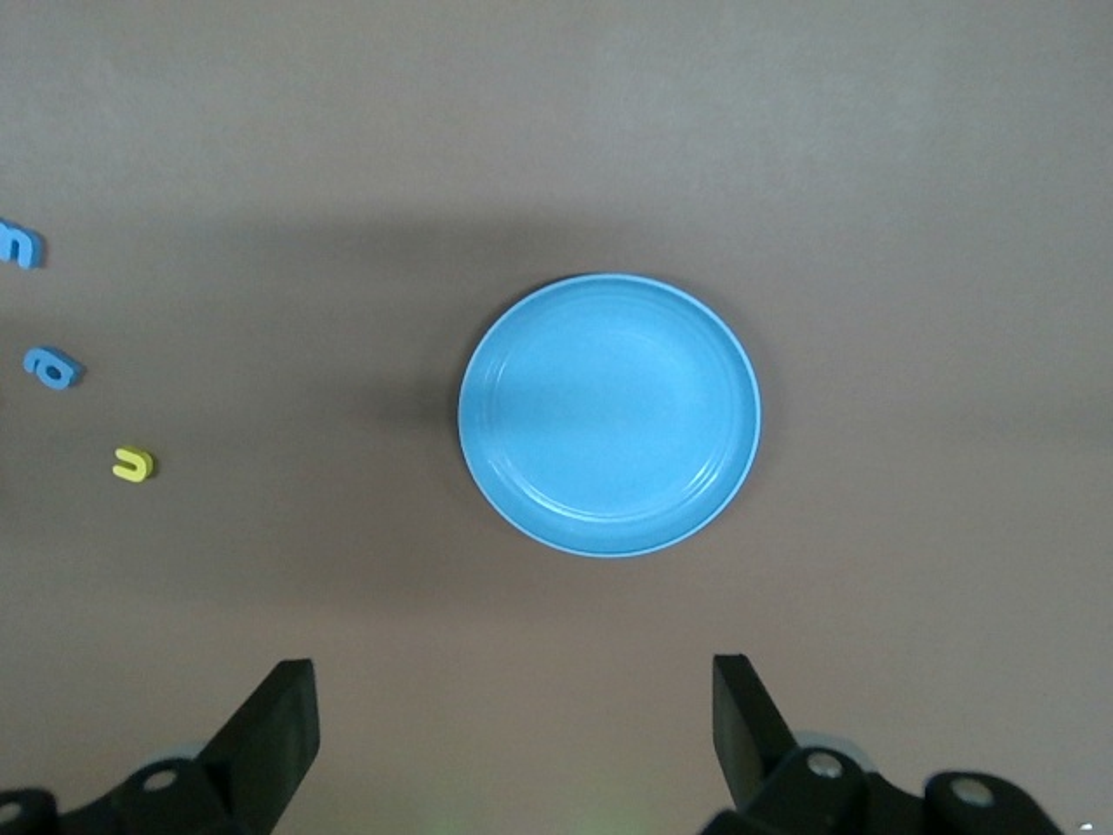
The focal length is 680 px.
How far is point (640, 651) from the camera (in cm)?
52.8
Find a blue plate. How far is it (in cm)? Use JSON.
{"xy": [607, 416], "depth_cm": 45.9}
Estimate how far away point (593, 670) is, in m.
0.537
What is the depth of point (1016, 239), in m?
0.408
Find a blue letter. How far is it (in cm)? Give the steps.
Position in the image: (53, 369)
Edges: (26, 352), (77, 383)
Size in the image = √((77 - 26)² + (383 - 352)²) = 60 px
Actual size ≈ 3.9 cm
Distance from the camera = focal length · actual size / size in the image = 680 · 3.9 / 60 = 44.2 cm
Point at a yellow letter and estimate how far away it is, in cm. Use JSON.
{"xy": [134, 463], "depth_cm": 49.1}
